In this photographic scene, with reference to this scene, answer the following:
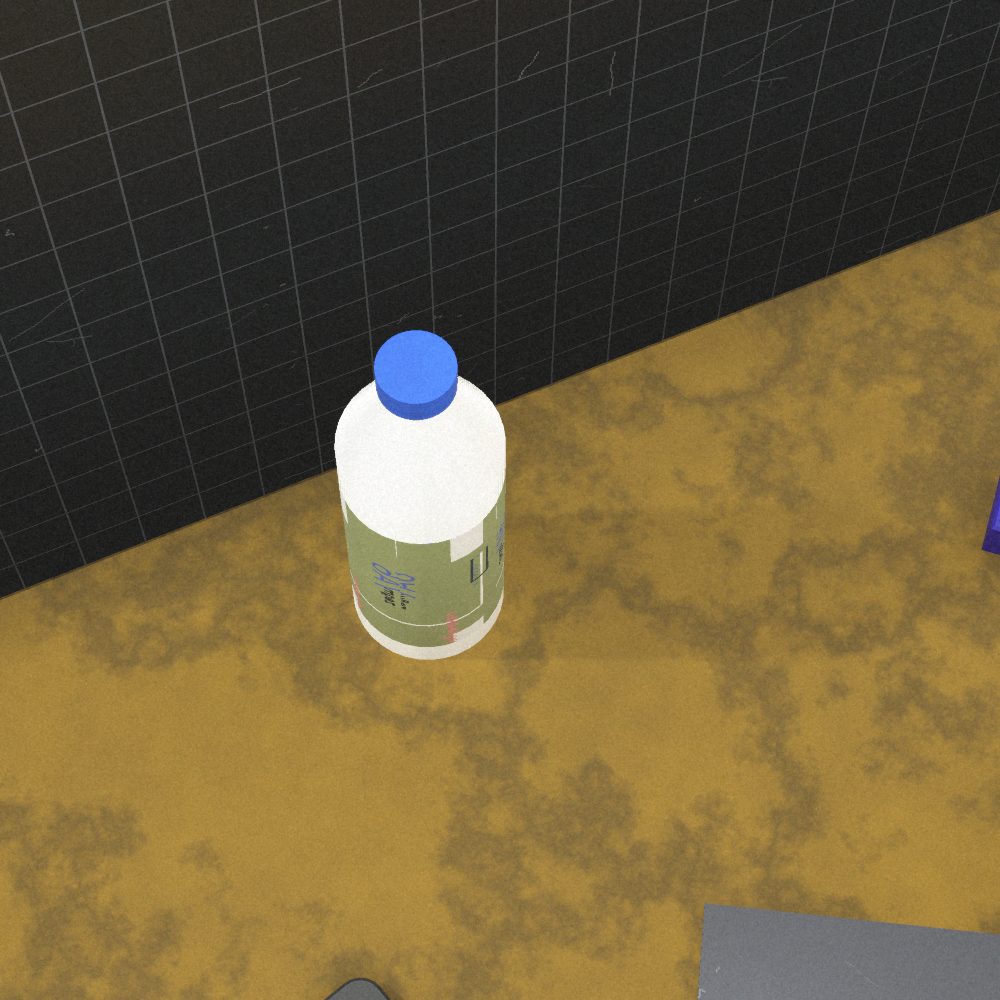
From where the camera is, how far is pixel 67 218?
3.417ft

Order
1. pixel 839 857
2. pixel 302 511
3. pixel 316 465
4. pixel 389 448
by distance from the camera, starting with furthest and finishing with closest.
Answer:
pixel 316 465, pixel 302 511, pixel 839 857, pixel 389 448

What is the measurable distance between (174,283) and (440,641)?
22.0cm

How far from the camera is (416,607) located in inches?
39.36

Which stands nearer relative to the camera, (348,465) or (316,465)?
(348,465)

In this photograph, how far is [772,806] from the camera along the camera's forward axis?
1.026 m

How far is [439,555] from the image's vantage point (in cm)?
95.3

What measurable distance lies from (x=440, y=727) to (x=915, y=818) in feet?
0.666

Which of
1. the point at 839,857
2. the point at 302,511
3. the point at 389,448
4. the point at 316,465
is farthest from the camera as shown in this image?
the point at 316,465

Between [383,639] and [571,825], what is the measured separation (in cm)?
11.3

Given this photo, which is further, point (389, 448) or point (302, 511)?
point (302, 511)

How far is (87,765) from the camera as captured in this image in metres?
1.032

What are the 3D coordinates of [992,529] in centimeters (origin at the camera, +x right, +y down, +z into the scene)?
(21.2, 1.3, 105.4)

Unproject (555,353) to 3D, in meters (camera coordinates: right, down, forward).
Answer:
(0.031, -0.081, 1.350)

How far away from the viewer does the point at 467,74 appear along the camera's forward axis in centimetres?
107.4

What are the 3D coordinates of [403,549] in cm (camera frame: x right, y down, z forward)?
(-3.7, 1.9, 94.8)

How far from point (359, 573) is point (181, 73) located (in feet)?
0.704

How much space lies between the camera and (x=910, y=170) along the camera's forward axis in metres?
1.338

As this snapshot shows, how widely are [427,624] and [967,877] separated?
0.810 feet

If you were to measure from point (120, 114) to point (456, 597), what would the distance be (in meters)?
0.239

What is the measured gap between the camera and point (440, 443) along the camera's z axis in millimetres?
902

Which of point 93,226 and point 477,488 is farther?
point 93,226

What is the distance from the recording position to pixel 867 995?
99.1 cm
